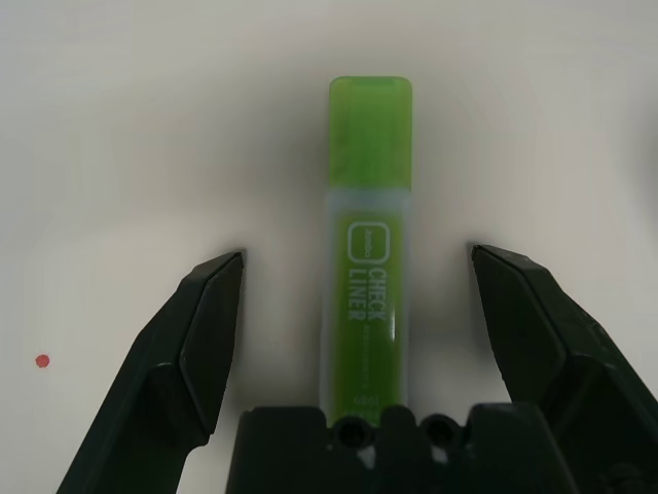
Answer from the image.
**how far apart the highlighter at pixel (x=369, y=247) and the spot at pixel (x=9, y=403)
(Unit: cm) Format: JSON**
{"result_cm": 12.1}

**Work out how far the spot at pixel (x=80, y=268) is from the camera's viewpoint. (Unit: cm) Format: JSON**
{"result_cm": 12.7}

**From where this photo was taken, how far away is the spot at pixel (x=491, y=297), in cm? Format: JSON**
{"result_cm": 10.9}

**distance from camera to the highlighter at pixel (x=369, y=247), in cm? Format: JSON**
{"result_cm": 11.0}

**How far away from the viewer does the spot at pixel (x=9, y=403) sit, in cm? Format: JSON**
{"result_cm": 12.3}

